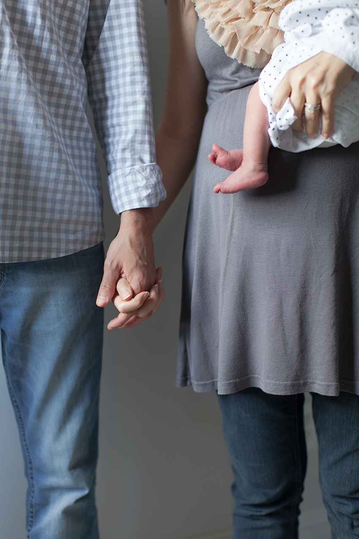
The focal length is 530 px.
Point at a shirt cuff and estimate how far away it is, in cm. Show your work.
Pixel: (136, 187)
Edges: (110, 194), (161, 180)
Size in the image = sqrt((161 - 110)^2 + (194 - 180)^2) = 53 px
True size ≈ 11.0 cm
Distance = focal length * true size / size in the image = 530 * 11.0 / 53 = 110.0 cm
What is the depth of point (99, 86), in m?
1.14
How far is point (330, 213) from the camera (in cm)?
96.5
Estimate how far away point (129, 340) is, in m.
1.51
